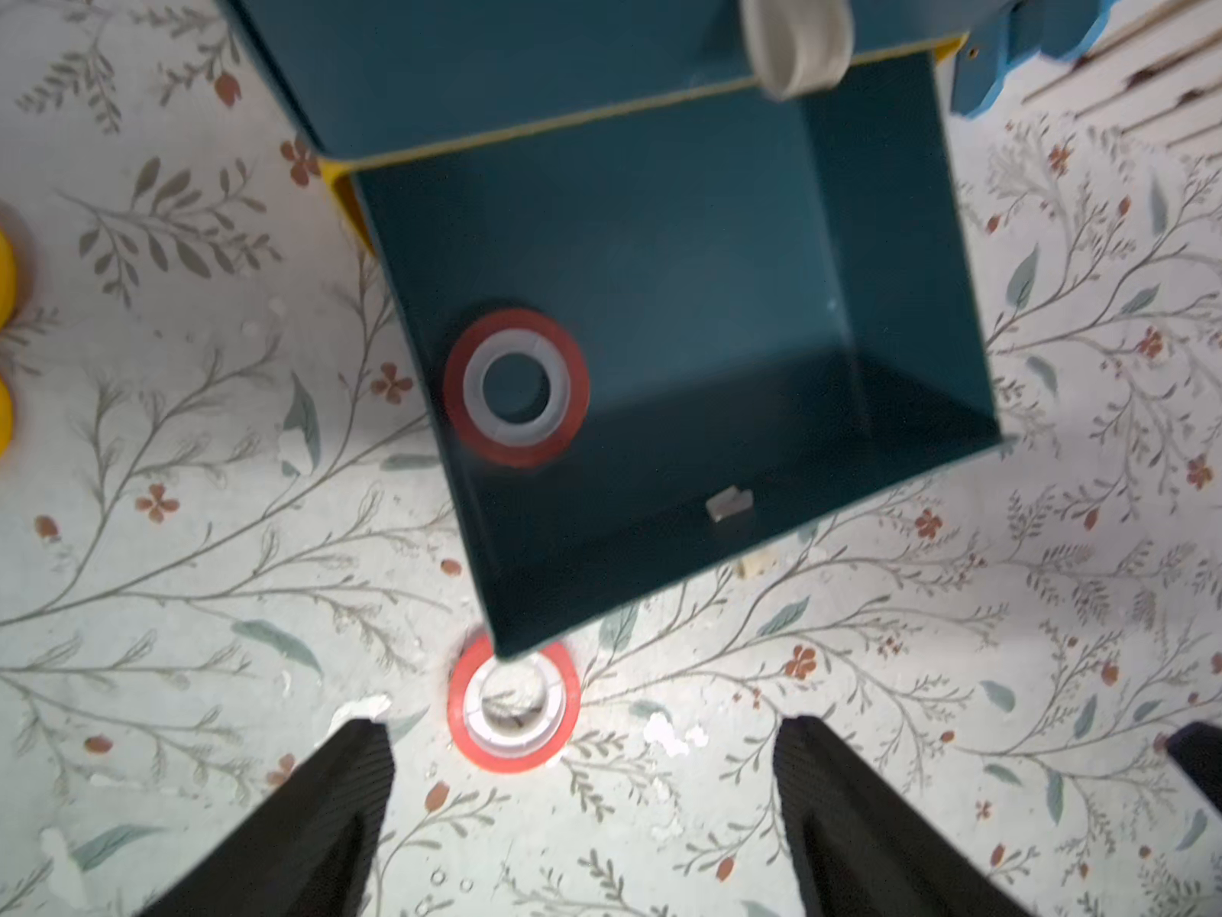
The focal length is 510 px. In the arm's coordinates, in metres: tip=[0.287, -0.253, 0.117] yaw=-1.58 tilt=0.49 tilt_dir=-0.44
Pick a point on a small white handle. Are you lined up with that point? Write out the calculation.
Small white handle: pixel (796, 33)
Spot straight below the gripper: (556, 637)
Error right in the picture ≈ 0.032 m
Error up in the picture ≈ 0.115 m
Picture right, in the arm's axes = (cos(yaw), sin(yaw)) = (cos(-1.58), sin(-1.58)) = (-0.009, -1.000)
Picture up, in the arm's axes = (-sin(yaw), cos(yaw)) = (1.000, -0.009)
Move = error right × picture right + error up × picture up = 0.032 × (-0.009, -1.000) + 0.115 × (1.000, -0.009) = (0.115, -0.033) m
Target = tip + move = (0.287, -0.253) + (0.115, -0.033) = (0.402, -0.286) m
Length of the move = √(0.115² + (-0.033)²) = 0.120 m
Lined up (within 0.02 m)? 0.120 ≥ 0.02, so no
